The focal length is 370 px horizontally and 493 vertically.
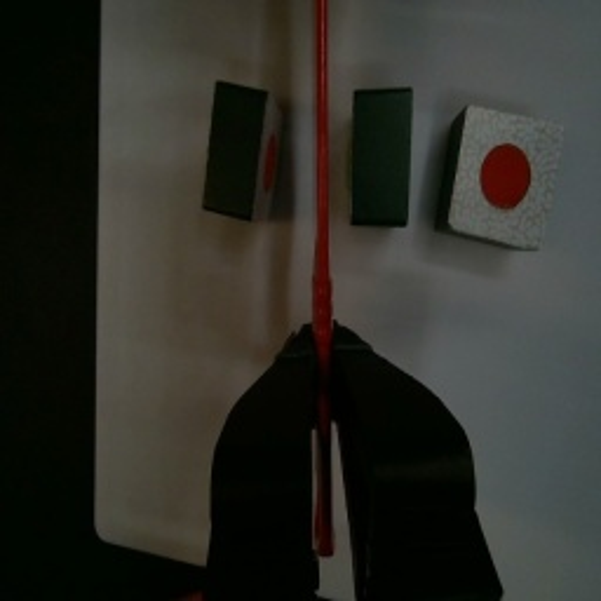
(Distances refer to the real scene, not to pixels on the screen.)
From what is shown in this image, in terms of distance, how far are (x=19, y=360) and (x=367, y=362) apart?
20.7 cm

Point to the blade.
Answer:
(322,167)

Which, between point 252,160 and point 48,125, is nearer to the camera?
point 252,160

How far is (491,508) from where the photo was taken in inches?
7.10

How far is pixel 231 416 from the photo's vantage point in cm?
8.3

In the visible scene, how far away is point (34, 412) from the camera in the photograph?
8.20 inches

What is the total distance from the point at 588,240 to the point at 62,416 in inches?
10.92

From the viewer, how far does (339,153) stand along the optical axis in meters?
0.173

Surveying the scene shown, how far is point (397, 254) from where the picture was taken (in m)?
0.174

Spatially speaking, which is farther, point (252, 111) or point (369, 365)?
point (252, 111)

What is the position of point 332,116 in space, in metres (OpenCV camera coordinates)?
(0.014, -0.065, 0.171)

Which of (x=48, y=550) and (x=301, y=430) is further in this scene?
(x=48, y=550)

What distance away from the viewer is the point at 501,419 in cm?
17.6

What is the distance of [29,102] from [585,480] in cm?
31.2

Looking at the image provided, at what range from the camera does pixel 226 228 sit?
0.602 ft

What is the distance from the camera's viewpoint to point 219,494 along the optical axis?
71 mm

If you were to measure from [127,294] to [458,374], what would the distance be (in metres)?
0.171

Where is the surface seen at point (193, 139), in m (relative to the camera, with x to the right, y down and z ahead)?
(-0.054, -0.060, 0.181)
